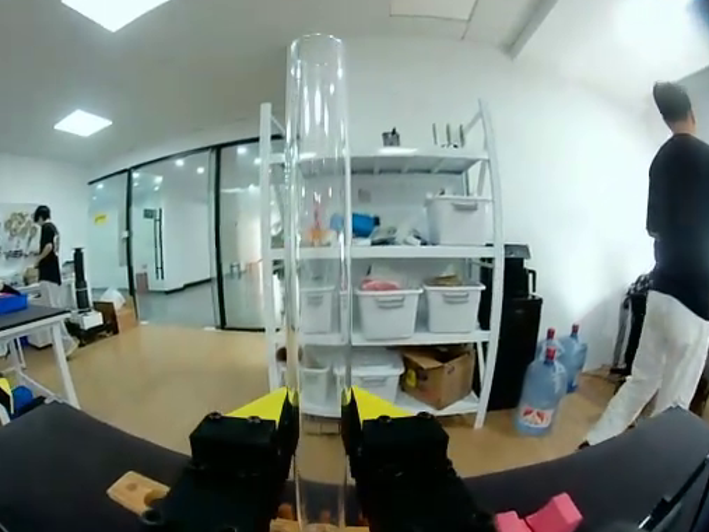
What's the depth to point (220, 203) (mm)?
about 3266 millimeters

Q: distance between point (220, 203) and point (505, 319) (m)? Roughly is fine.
about 3.21 meters

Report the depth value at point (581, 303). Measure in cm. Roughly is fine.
about 171 centimeters

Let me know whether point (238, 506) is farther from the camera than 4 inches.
no

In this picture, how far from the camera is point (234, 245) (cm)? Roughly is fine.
about 332 centimeters

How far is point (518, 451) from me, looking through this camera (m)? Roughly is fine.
about 1.12 meters

